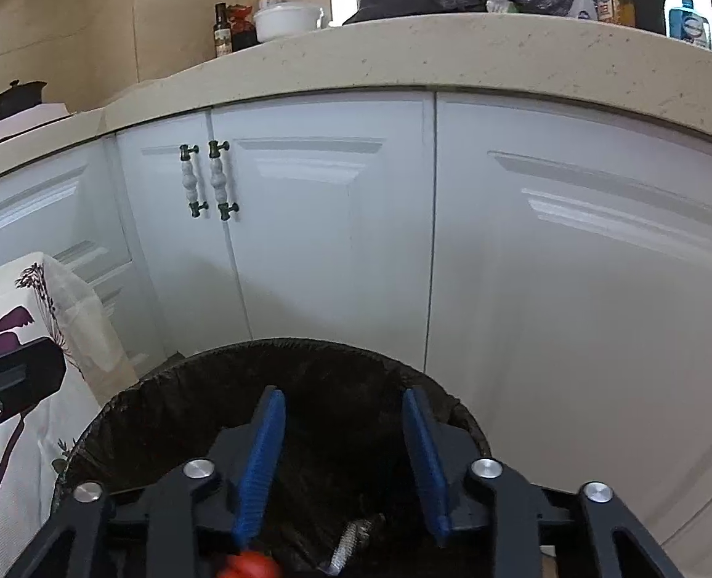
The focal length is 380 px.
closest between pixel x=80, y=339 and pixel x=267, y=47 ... Pixel x=267, y=47.
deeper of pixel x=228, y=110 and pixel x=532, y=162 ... Pixel x=228, y=110.
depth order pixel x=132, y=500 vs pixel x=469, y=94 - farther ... Pixel x=469, y=94.
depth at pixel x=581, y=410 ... 33.4 cm.
